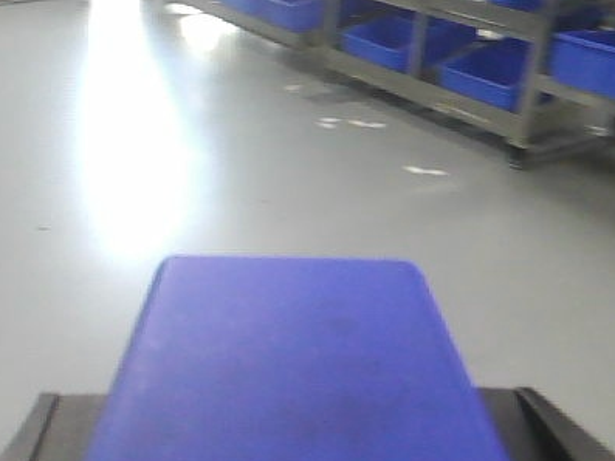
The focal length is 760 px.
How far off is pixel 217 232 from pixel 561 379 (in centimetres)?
109.2

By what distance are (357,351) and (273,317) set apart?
0.044ft

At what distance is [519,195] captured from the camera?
2.760m

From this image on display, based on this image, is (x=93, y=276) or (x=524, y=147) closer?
(x=93, y=276)

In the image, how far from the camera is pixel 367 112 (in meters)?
3.499

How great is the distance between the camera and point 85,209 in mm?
2441

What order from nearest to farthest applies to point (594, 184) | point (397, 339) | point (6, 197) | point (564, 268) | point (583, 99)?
point (397, 339) < point (564, 268) < point (6, 197) < point (583, 99) < point (594, 184)

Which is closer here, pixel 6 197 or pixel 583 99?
pixel 6 197

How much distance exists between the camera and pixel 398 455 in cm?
7.9

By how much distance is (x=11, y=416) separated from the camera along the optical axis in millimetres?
1574

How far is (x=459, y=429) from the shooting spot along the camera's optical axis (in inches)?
3.30

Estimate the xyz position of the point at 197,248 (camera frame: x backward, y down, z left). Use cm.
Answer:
(-226.4, 5.2, 33.0)

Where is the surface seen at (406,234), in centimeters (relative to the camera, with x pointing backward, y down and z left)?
(-243.1, 1.1, -31.5)

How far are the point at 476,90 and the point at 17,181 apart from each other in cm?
183.4

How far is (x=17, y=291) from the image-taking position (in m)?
1.983

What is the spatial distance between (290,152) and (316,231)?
2.220 ft

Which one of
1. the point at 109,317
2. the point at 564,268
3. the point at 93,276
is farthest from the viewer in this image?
the point at 564,268

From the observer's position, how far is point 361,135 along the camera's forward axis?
10.596ft

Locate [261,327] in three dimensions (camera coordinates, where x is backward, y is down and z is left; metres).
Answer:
(-0.101, 0.013, 0.006)

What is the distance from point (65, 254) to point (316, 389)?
219.7cm

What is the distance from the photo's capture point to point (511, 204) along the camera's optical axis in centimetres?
268.9

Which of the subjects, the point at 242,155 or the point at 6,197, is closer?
the point at 6,197

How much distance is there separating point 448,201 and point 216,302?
8.619ft
